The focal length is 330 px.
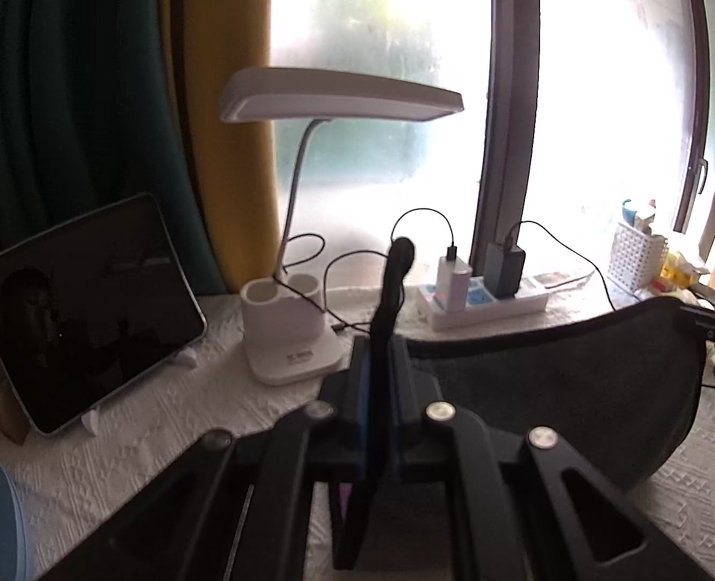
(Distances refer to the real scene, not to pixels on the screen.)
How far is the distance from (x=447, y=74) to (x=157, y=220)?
1.594ft

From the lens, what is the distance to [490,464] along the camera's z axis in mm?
57

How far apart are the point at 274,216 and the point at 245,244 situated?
5.3 cm

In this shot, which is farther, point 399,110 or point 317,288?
point 317,288

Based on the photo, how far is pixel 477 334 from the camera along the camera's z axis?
0.39 m

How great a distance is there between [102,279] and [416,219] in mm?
504

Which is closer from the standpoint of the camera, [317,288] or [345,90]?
[345,90]

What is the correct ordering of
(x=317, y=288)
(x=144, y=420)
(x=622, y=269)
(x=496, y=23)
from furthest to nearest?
(x=622, y=269), (x=496, y=23), (x=317, y=288), (x=144, y=420)

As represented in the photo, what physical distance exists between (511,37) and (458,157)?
0.25 m

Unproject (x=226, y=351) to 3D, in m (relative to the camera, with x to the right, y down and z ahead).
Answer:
(-0.151, 0.072, 0.354)

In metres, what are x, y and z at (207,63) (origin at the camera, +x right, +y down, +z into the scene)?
(-0.160, -0.230, 0.255)

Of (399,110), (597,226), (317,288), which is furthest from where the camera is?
(597,226)

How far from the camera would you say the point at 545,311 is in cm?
42.4

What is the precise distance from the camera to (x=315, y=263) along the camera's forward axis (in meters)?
0.55

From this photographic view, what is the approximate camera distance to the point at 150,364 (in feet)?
0.98

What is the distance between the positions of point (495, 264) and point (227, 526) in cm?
41.8

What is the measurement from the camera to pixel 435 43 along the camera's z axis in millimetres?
415

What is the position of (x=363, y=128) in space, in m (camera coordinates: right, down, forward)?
(0.008, -0.257, 0.480)

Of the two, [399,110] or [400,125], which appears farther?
[400,125]

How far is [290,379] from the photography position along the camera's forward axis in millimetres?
320

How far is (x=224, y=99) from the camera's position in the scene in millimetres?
128

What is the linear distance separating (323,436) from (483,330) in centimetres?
36.3

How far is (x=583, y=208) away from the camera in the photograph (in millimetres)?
599
